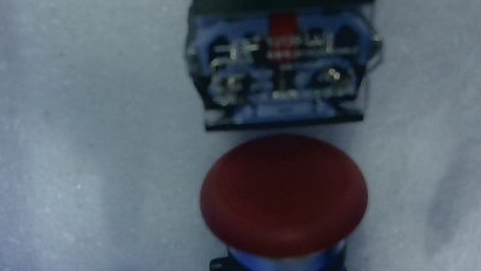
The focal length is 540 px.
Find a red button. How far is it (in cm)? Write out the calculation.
Pixel: (284, 196)
Endpoints: (201, 196), (367, 196)
Size in pixels = 367 − 201 = 166 px
Physical size ≈ 3.9 cm
Distance = focal length × physical size ÷ size in pixels = 540 × 3.9 ÷ 166 = 12.7 cm
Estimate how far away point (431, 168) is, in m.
0.150
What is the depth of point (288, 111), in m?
0.110
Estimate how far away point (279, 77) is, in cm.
10.6
